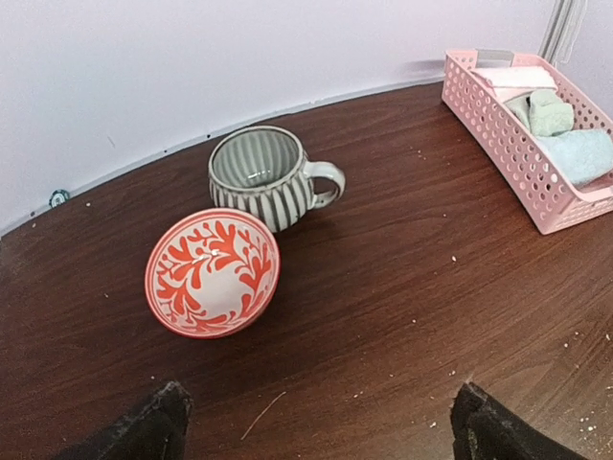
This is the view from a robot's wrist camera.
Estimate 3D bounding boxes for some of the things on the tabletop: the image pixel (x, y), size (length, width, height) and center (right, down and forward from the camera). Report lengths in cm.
- red patterned bowl: [216, 270]; [11.1, 11.0, 5.6]; [-7.6, 4.5, 27.1] cm
- gray striped mug: [266, 172]; [11.8, 9.3, 7.7]; [-3.5, -3.4, 30.8] cm

